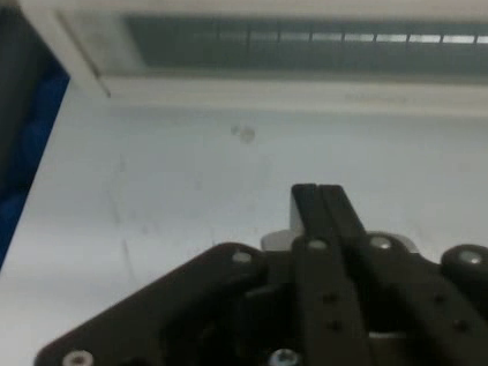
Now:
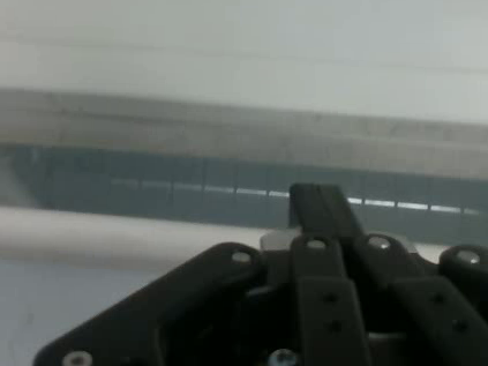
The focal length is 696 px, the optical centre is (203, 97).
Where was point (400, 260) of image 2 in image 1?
on the gripper
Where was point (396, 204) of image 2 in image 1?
[475, 40]
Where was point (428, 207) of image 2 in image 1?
out of view
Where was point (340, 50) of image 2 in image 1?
out of view
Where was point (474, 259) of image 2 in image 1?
on the gripper
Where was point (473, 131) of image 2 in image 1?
out of view
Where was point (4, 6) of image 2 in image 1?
out of view
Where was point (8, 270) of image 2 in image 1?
[100, 125]
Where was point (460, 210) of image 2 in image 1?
out of view
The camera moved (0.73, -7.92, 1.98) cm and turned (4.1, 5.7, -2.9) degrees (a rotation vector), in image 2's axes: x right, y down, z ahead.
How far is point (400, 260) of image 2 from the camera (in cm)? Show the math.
Match in image 1: it moves with the camera, so can't triangulate
Estimated depth ≈ 13.3 cm
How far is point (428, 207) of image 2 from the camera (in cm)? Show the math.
Match in image 1: out of view, so can't triangulate
Estimated depth ≈ 53.4 cm
